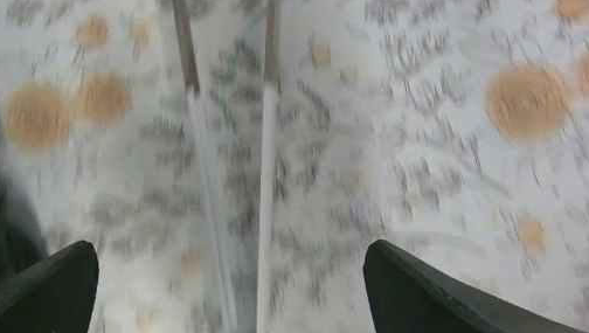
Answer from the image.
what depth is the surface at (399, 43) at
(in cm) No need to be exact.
That's 27 centimetres.

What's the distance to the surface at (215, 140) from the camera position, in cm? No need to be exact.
That's 27 centimetres.

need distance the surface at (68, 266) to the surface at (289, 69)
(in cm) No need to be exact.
Looks like 18 centimetres.

